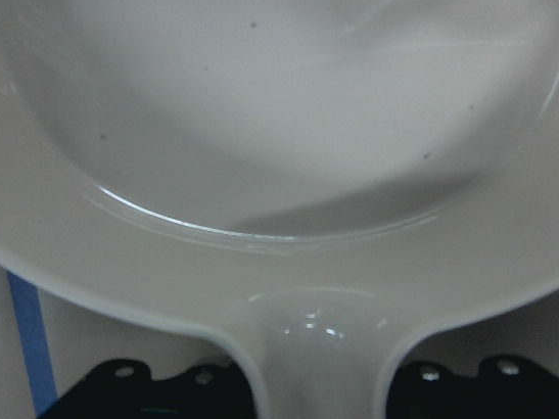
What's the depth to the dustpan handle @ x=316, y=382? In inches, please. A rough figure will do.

5 in

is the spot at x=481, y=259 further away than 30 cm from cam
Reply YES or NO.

NO

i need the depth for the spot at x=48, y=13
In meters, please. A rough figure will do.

0.16 m

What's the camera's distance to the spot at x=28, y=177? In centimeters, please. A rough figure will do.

14 cm

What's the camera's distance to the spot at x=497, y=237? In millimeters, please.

156 mm

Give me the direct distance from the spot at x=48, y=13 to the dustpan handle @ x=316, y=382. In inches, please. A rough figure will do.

6 in

